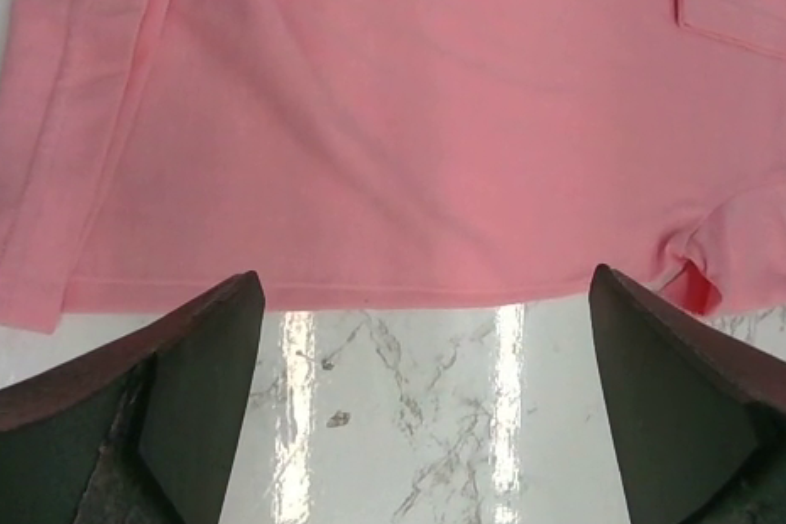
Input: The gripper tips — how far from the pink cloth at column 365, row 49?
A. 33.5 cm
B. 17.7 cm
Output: B.
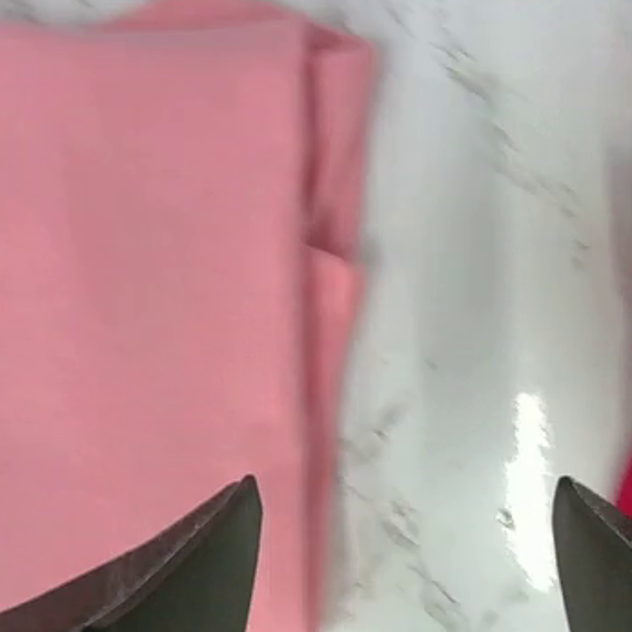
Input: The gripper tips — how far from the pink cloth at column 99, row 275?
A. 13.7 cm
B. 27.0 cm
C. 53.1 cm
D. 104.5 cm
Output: A.
